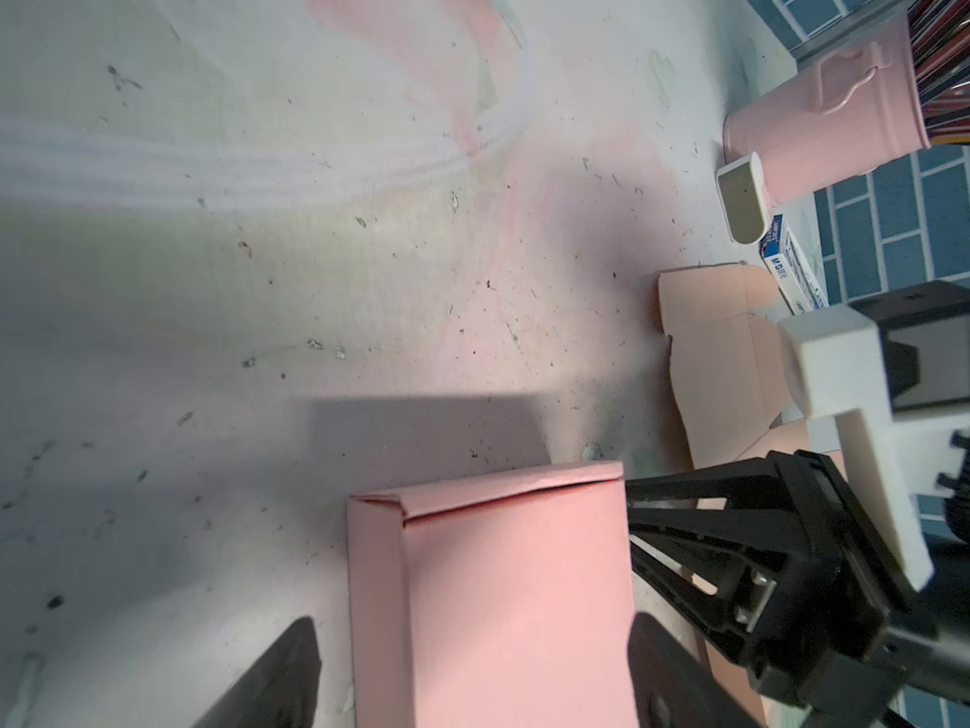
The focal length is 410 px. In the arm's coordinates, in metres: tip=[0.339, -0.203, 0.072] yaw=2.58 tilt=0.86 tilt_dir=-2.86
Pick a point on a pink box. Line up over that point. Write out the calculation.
Pink box: pixel (491, 562)
Spot straight below the gripper: (424, 612)
Error right in the picture ≈ 0.023 m
Error up in the picture ≈ 0.009 m
Picture right, in the arm's axes = (cos(yaw), sin(yaw)) = (cos(2.58), sin(2.58)) = (-0.846, 0.533)
Picture up, in the arm's axes = (-sin(yaw), cos(yaw)) = (-0.533, -0.846)
Move = error right × picture right + error up × picture up = 0.023 × (-0.846, 0.533) + 0.009 × (-0.533, -0.846) = (-0.024, 0.005) m
Goal = tip + move = (0.339, -0.203) + (-0.024, 0.005) = (0.315, -0.198) m
Distance to move = √((-0.024)² + 0.005²) = 0.025 m
Already lined up (within 0.02 m)? 0.025 ≥ 0.02, so no
